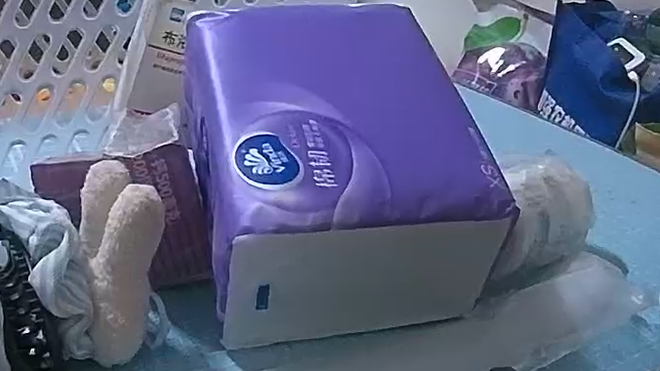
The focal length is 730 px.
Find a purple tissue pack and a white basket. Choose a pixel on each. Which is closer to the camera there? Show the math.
Purple tissue pack: pixel (355, 191), depth ≈ 22.4 cm
White basket: pixel (3, 42), depth ≈ 32.5 cm
Compare the depths: 22.4 < 32.5
Answer: purple tissue pack
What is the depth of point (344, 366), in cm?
24.0
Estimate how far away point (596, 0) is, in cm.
87.8
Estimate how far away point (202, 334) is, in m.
0.270
